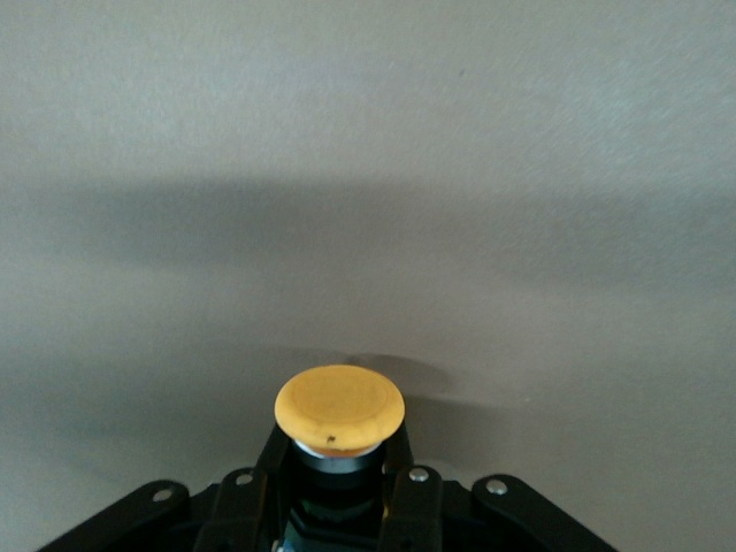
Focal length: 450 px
Find the distance between the surface at 142,116 and the camera. Answer in centimeters. Digits only.
16
Along the viewing direction, how far away is the surface at 122,514 in centimeters? Digits only.
10
How far is the surface at 715,86 from me, looking through this camera in centimeters? Digits only.
13
What's the distance to the surface at 178,296 from the camera position in centimeters? Digits only.
18
Say the depth of the surface at 285,408. Answer in centimeters. Digits only.
13
Not the pixel distance, the real one: how far is the surface at 715,86 from the surface at 122,514 in centimeters? Digits only.
20
Distance of the surface at 566,436 from camera < 40 cm? Write 1 for yes and 0 for no.
1
